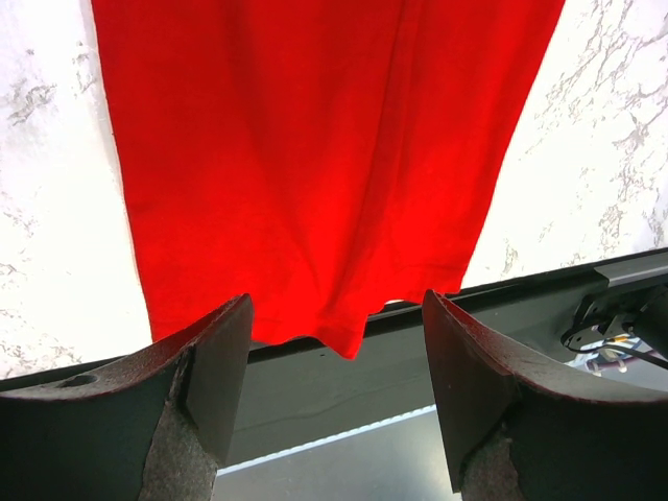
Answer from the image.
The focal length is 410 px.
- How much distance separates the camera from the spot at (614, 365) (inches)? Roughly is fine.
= 19
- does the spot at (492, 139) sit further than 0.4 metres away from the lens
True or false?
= false
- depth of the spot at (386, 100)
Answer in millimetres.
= 200
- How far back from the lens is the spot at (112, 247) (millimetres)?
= 204
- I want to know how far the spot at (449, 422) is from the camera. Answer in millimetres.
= 115
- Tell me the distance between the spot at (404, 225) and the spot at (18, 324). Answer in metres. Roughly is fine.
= 0.22
